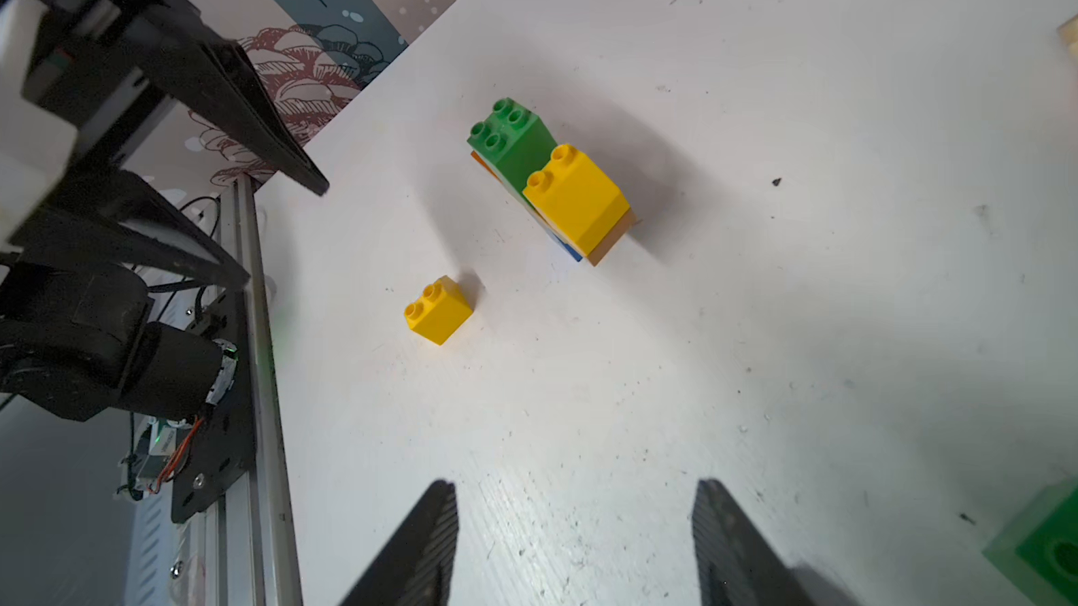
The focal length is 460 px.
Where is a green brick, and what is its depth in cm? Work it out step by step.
Position in the image: (511, 139)
Edges: (490, 166), (537, 116)
Apparent size = sqrt((537 - 490)^2 + (166 - 116)^2) = 69 px
Real size: about 3.3 cm
Depth = focal length * real size / apparent size = 460 * 3.3 / 69 = 22.0 cm
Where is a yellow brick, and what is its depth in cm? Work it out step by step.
Position in the image: (575, 196)
Edges: (545, 166), (609, 230)
Apparent size = sqrt((609 - 545)^2 + (230 - 166)^2) = 91 px
Real size: about 4.1 cm
Depth = focal length * real size / apparent size = 460 * 4.1 / 91 = 20.7 cm
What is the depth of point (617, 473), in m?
0.220
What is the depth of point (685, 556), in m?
0.193
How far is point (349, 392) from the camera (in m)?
0.322
